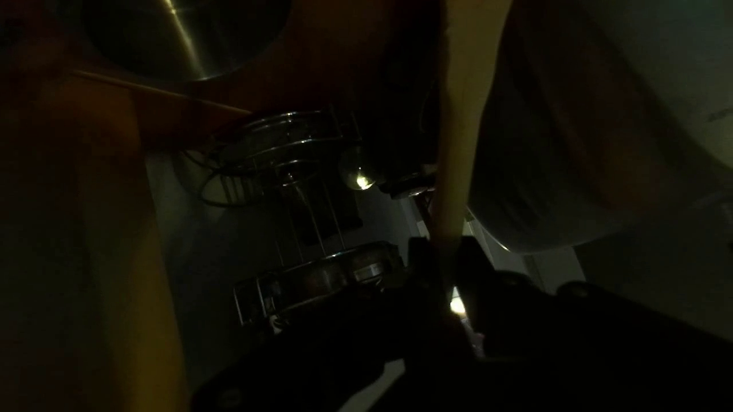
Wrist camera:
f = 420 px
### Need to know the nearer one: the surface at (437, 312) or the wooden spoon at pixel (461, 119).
The surface at (437, 312)

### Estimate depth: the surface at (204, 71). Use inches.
8.1 inches

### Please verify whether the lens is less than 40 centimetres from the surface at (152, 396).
Yes

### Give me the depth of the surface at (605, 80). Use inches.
7.7 inches

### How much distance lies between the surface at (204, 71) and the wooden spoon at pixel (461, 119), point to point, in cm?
13.9 centimetres

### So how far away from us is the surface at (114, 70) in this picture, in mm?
263 millimetres

